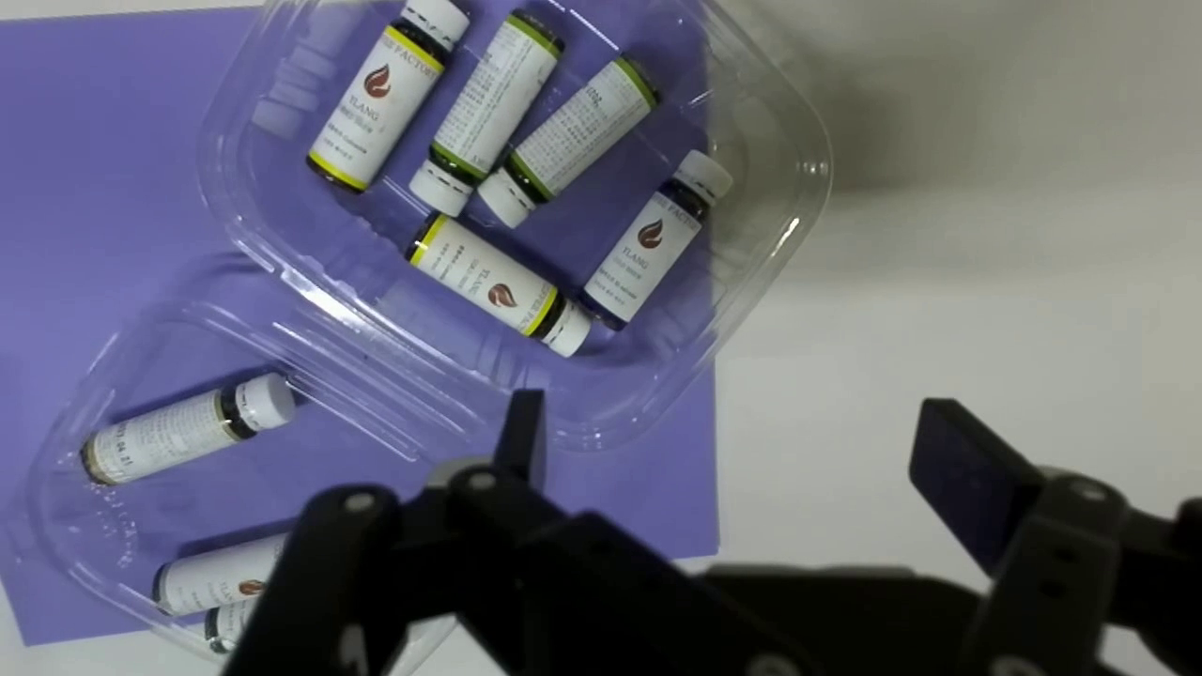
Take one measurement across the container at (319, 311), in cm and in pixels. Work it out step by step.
True span ≈ 21.2 cm
Opposite edges: (201, 188), (643, 431)
Apparent span = sqrt((643 - 201)^2 + (431 - 188)^2) = 504 px
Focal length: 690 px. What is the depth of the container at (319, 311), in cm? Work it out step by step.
Depth = focal length * true span / apparent span = 690 * 21.2 / 504 = 29.0 cm
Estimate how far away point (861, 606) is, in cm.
9.0
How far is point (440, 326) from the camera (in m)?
0.297
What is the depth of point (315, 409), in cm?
30.1
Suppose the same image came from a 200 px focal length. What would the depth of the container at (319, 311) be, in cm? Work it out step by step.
Depth = focal length * true span / apparent span = 200 * 21.2 / 504 = 8.4 cm
